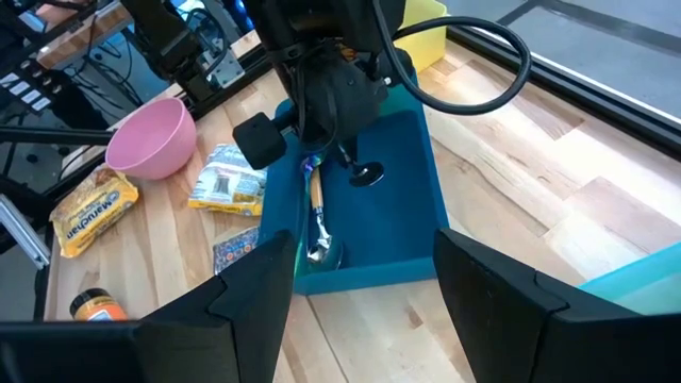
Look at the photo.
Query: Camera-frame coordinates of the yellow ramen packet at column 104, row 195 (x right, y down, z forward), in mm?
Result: (-371, 8, 548)
